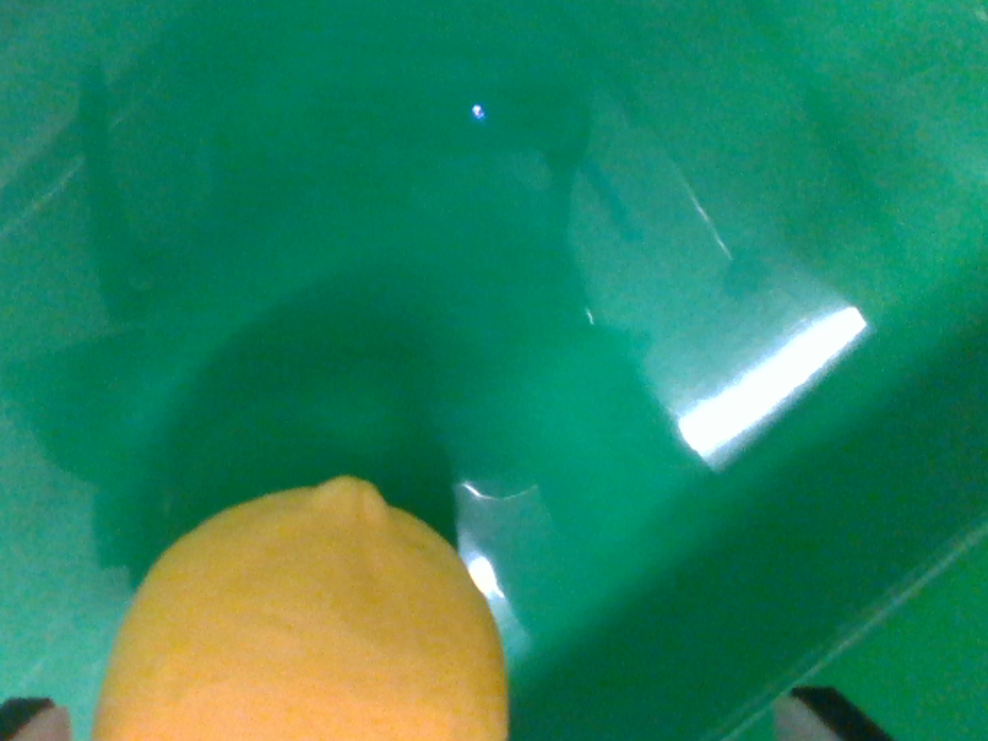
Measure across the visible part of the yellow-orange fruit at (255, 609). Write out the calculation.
Real size ≈ 4.6 cm
Edges: (129, 609), (488, 609)
Size in pixels = 488 − 129 = 359 px
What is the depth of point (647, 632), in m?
0.178
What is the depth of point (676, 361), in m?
0.169
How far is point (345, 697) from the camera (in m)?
0.119
